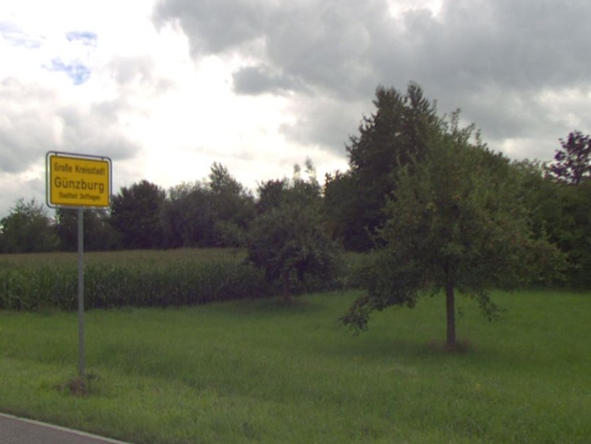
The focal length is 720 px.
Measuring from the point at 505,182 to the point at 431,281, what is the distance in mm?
3738

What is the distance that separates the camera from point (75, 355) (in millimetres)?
12244

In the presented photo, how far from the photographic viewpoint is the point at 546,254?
15679 millimetres

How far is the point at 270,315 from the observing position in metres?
29.6

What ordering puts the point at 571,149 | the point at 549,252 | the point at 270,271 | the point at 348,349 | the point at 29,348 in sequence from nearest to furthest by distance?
the point at 29,348
the point at 549,252
the point at 348,349
the point at 270,271
the point at 571,149

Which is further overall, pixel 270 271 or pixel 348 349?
pixel 270 271

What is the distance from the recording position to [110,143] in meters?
8.94

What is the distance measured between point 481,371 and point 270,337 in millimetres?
8690

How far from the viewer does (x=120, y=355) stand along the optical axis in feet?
39.0

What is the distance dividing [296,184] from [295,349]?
2334 inches

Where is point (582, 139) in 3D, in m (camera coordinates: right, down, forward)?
(23.12, -6.47, 61.60)

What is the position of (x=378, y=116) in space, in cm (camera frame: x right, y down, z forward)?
(606, -767, 5486)

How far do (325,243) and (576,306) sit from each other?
1084cm

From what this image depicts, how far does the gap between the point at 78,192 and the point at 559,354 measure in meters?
12.1

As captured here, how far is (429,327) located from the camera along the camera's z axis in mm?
23552

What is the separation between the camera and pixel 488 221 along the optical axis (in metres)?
16.0

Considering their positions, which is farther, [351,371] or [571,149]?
[571,149]

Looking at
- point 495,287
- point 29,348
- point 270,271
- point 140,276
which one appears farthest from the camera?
point 270,271

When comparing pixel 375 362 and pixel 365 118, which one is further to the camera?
pixel 365 118

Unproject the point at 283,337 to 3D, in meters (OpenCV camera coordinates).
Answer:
(-0.38, 3.31, 21.11)

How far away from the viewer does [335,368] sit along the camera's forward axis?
12.4 meters

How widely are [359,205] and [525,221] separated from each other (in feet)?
117

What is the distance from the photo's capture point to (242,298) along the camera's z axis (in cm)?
3495
